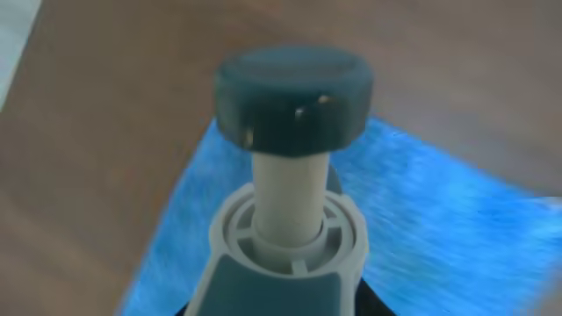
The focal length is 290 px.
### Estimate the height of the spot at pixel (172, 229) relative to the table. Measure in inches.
0.0 inches

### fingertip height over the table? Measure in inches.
6.2 inches

